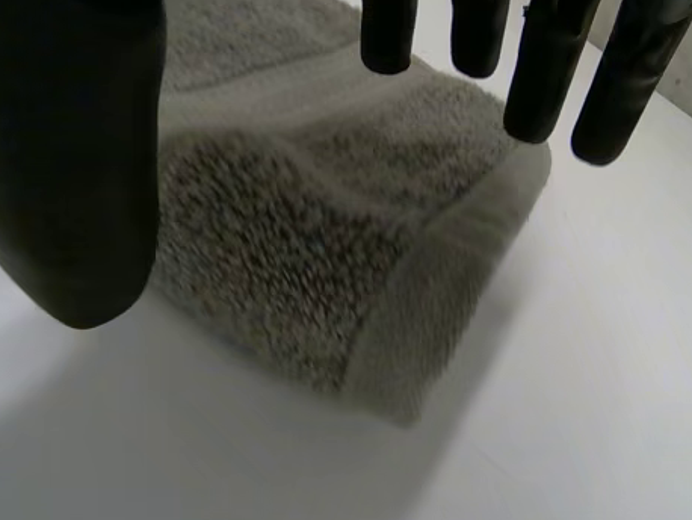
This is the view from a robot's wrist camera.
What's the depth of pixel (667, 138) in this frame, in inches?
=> 18.5 inches, roughly.
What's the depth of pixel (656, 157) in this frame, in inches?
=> 16.7 inches, roughly.
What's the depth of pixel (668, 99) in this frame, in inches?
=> 22.6 inches, roughly.
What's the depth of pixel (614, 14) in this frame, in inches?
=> 22.3 inches, roughly.
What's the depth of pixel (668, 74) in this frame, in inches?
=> 22.2 inches, roughly.
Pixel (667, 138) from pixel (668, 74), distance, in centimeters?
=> About 13.7 centimeters, straight-line.
